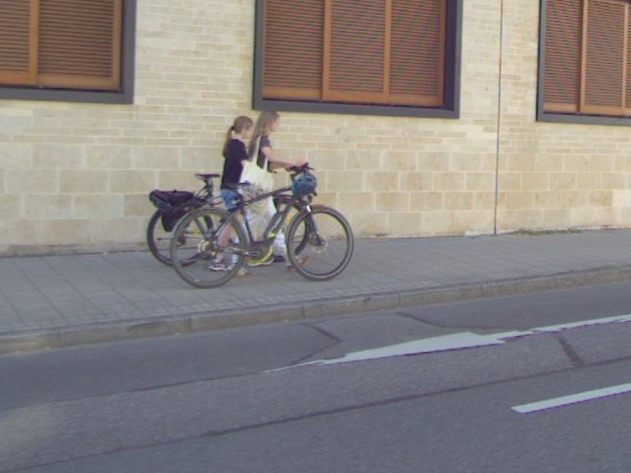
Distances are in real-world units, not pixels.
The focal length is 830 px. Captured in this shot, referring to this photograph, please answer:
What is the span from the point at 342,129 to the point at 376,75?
0.93 metres

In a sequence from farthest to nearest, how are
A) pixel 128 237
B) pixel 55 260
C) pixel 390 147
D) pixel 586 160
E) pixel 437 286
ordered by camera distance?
pixel 586 160
pixel 390 147
pixel 128 237
pixel 55 260
pixel 437 286

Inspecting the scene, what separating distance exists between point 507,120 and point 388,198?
7.21 ft

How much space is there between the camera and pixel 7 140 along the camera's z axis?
9504 mm

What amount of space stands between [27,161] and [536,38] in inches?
280

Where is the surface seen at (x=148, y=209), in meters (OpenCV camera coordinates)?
(-1.93, -0.33, 10.10)

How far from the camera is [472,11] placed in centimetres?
1133

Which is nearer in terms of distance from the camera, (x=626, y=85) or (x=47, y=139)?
(x=47, y=139)

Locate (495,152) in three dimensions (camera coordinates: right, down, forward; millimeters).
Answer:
(2623, -1165, 11798)

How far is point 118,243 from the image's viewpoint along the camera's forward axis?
1004 cm

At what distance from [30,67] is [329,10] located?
3.71 metres

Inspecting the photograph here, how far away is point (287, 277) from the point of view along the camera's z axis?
850 centimetres

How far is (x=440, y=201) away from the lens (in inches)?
455

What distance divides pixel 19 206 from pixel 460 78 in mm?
5853

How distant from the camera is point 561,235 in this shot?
11.5 m

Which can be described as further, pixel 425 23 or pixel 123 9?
pixel 425 23

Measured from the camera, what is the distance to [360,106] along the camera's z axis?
10.9m

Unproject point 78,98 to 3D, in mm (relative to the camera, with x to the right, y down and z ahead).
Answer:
(-2640, -1505, 9628)

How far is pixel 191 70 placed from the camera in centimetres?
1004

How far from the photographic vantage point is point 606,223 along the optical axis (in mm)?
12862

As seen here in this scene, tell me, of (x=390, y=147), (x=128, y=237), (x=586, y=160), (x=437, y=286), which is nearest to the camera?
(x=437, y=286)

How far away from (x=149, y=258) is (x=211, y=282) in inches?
43.5
